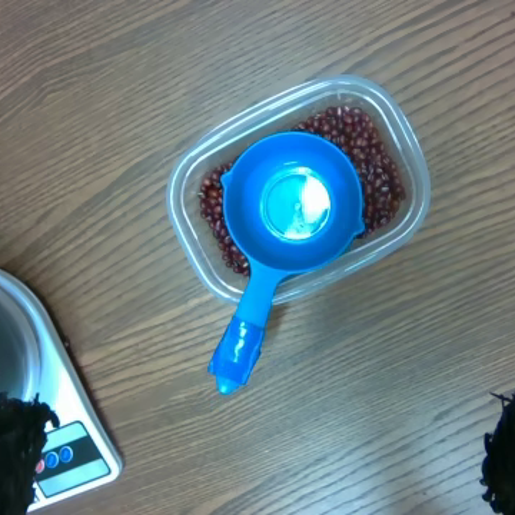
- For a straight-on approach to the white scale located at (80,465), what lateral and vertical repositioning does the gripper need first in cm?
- Left: 16.2 cm, down: 25.1 cm.
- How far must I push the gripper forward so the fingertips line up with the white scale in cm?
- About 20.6 cm.
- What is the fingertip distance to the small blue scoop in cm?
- About 23.6 cm.
